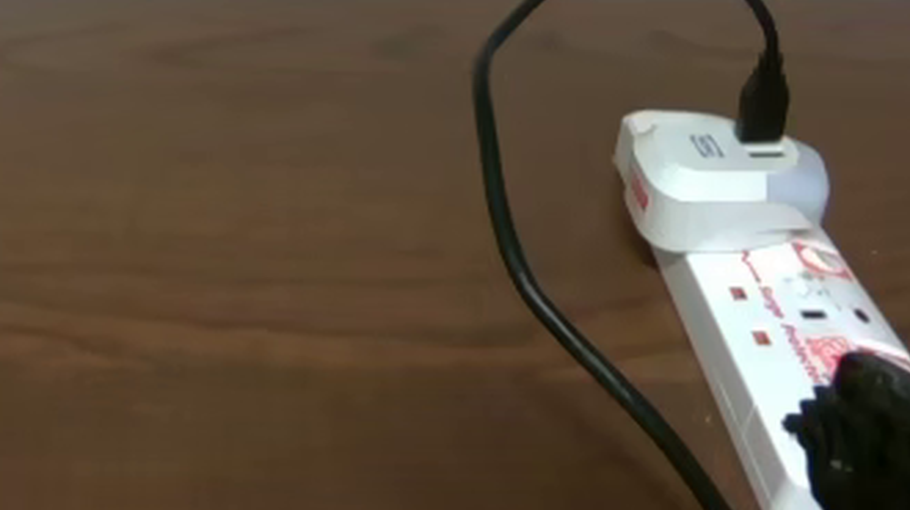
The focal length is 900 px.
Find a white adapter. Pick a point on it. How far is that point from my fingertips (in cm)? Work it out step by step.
Where the fingertips would meet: at (345, 454), depth ≈ 9.5 cm
White adapter: at (726, 199), depth ≈ 32.8 cm
Ahead = object depth - fingertip depth = 32.8 - 9.5 = 23.3 cm
Right of the fingertips ≈ 14.0 cm
Down from the fingertips ≈ -0.7 cm
Distance = sqrt(ahead^2 + right^2 + down^2) = sqrt(23.3^2 + 14.0^2 + (-0.7)^2) = 27.2 cm
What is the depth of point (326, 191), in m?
0.418
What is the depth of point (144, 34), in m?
0.562
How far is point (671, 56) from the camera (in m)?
0.528
